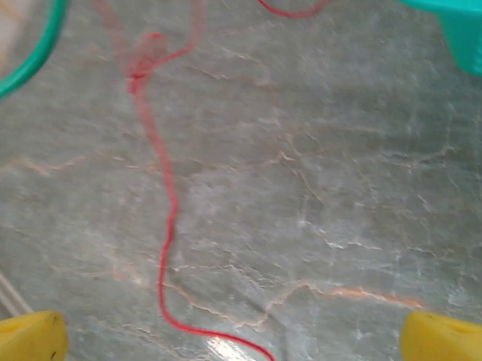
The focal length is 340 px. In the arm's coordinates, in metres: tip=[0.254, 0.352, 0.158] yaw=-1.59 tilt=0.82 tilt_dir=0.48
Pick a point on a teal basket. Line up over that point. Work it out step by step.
Teal basket: at (476, 57)
Spot straight below the gripper: (332, 303)
Error right in the image ≈ 0.091 m
Error up in the image ≈ 0.128 m
Image right, in the arm's axes = (cos(yaw), sin(yaw)) = (cos(-1.59), sin(-1.59)) = (-0.019, -1.000)
Image up, in the arm's axes = (-sin(yaw), cos(yaw)) = (1.000, -0.019)
Move = error right × image right + error up × image up = 0.091 × (-0.019, -1.000) + 0.128 × (1.000, -0.019) = (0.126, -0.093) m
Goal = tip + move = (0.254, 0.352) + (0.126, -0.093) = (0.380, 0.259) m
Length of the move = √(0.126² + (-0.093)²) = 0.157 m
Lined up before moving (within 0.02 m)? 0.157 ≥ 0.02, so no
